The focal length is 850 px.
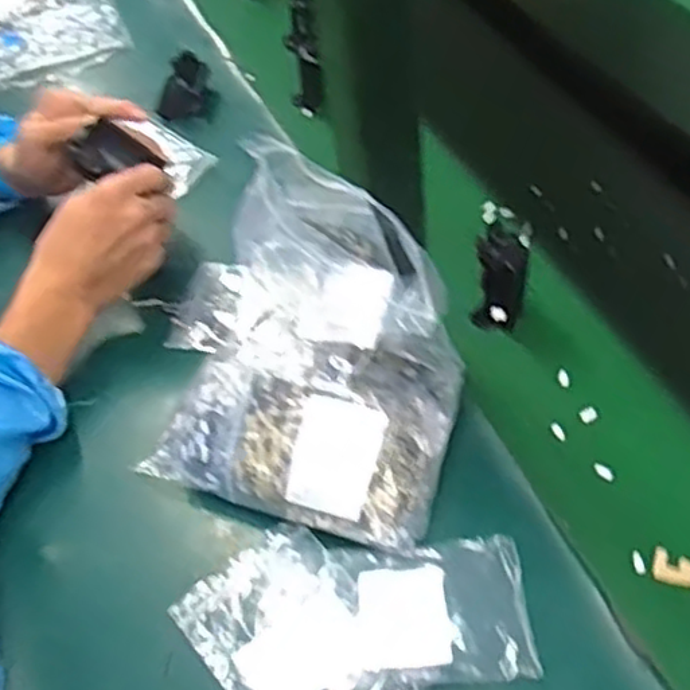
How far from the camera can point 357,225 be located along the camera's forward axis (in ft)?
1.80

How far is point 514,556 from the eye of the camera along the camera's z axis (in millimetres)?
515

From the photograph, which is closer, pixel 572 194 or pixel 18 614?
pixel 18 614

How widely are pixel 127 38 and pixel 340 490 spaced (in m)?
0.74

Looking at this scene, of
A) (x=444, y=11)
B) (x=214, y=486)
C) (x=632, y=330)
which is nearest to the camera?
(x=214, y=486)

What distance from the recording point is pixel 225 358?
23.56 inches

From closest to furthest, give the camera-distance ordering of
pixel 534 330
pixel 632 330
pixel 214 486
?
pixel 214 486
pixel 534 330
pixel 632 330

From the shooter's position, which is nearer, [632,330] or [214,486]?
[214,486]

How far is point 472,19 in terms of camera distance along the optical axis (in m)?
1.05

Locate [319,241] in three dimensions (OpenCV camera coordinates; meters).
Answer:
(-0.016, -0.068, 0.576)

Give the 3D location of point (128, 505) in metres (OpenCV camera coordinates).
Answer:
(-0.145, 0.109, 0.577)

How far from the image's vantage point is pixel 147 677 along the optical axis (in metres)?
0.48

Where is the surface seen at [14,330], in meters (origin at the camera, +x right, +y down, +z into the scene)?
(-0.233, -0.009, 0.623)

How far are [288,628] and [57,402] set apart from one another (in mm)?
241

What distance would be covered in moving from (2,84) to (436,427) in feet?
2.40

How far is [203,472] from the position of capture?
1.841 feet

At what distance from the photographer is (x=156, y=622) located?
50.7 cm

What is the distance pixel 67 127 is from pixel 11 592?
1.198 ft

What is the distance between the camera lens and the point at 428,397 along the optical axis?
22.89 inches

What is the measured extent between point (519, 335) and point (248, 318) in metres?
0.21

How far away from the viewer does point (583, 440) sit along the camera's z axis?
0.58 m

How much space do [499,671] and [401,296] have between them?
0.23 meters
